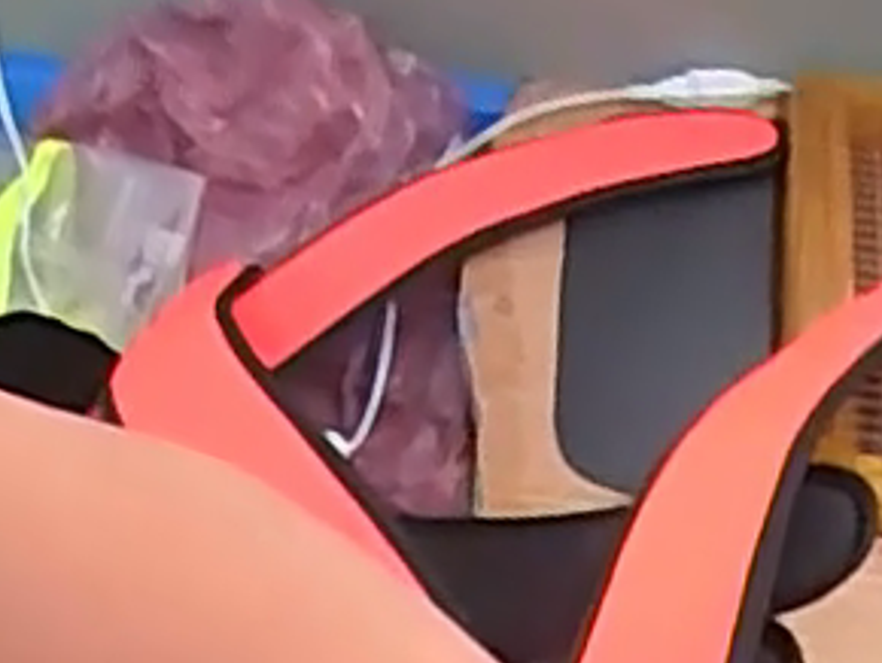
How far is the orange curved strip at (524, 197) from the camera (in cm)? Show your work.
Endpoints: (237, 330), (748, 110)
Actual span ≈ 29.9 cm
Span in the image = sqrt((748 - 237)^2 + (330 - 110)^2) = 556 px
Focal length ≈ 1790 px
Depth = focal length * actual span / span in the image = 1790 * 29.9 / 556 = 96.3 cm
